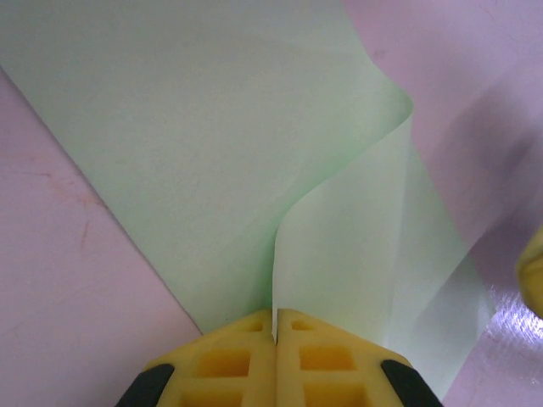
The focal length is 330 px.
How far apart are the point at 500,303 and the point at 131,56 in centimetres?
17.2

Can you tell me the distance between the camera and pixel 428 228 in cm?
12.9

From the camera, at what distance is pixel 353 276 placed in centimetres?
10.9

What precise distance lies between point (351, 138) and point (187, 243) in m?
0.065

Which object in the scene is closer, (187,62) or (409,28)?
(187,62)

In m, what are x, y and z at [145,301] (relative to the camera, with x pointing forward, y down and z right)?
(0.082, 0.024, -0.031)

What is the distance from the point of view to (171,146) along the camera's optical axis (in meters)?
0.087

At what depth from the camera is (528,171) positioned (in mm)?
162

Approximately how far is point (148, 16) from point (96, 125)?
0.032 meters

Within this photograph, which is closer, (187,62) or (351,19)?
(187,62)

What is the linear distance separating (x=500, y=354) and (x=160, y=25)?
0.182 metres

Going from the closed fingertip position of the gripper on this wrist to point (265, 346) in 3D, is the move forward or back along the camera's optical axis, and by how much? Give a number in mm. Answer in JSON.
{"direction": "back", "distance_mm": 23}

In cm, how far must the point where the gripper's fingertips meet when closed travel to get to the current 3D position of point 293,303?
0.9

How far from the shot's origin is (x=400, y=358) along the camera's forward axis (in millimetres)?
66

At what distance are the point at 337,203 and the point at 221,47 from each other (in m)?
0.058

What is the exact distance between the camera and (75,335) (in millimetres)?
75

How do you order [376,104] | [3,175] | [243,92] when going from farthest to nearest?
[376,104]
[243,92]
[3,175]

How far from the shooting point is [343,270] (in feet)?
0.351

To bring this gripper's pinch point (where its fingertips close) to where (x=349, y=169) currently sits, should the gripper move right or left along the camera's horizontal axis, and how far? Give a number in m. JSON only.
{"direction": "right", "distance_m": 0.025}

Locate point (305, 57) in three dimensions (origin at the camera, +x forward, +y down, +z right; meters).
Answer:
(0.107, -0.047, 0.011)

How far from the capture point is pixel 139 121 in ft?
0.275

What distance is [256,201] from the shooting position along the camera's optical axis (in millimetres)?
97

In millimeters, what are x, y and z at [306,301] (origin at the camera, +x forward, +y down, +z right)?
(100, 30, 10)

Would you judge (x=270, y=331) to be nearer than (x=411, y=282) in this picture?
Yes

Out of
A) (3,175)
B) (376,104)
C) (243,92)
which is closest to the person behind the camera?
(3,175)

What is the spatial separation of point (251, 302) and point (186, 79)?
6.4cm

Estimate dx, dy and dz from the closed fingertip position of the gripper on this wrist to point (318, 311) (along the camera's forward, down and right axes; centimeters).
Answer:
(0.8, -0.2, 1.3)
